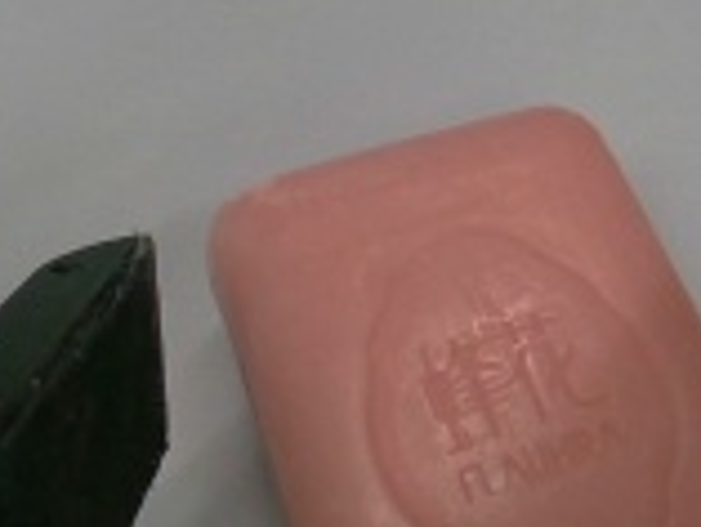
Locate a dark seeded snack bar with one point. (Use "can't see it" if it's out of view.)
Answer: can't see it
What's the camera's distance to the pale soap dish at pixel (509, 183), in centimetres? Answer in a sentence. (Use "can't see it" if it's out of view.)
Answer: can't see it
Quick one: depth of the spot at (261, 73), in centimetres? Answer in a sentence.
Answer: The z-distance from the camera to the spot at (261, 73) is 16.0 cm.
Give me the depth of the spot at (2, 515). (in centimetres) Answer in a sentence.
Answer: Seen from the camera, the spot at (2, 515) lies at a depth of 6.8 cm.
